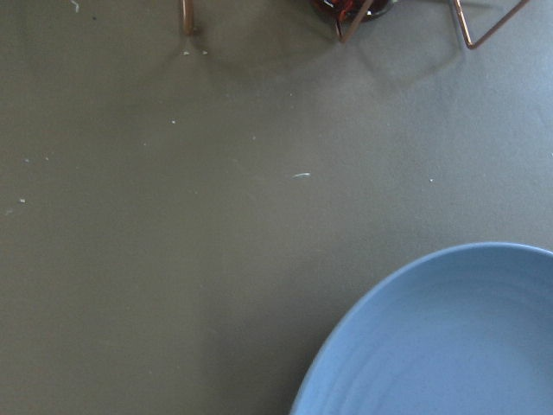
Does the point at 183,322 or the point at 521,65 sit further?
the point at 521,65

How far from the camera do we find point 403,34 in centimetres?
25.3

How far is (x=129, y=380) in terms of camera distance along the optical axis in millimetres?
172

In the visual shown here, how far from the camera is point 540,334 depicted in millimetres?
210

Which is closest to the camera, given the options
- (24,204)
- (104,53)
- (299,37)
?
(24,204)

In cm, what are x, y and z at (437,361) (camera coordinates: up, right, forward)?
(-7.6, 8.0, 20.0)

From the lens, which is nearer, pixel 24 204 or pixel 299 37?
pixel 24 204

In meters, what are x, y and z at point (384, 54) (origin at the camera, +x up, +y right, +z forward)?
(0.095, 0.066, 0.246)

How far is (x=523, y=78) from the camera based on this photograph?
0.266 metres

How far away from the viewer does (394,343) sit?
19.4 centimetres

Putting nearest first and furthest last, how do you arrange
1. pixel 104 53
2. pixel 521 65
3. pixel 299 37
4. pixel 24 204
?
pixel 24 204, pixel 104 53, pixel 299 37, pixel 521 65

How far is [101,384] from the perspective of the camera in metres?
0.169

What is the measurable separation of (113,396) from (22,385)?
0.119 feet

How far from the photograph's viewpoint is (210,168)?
0.203 meters

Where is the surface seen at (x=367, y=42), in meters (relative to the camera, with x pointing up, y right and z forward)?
(0.102, 0.055, 0.245)

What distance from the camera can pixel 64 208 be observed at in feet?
0.601

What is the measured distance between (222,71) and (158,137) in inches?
2.04

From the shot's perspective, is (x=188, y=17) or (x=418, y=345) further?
(x=188, y=17)

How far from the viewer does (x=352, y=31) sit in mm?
225

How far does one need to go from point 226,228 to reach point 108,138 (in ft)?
0.237

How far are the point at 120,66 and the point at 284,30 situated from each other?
9.4 centimetres

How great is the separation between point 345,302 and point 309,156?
7.9 centimetres

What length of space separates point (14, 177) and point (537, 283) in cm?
25.7
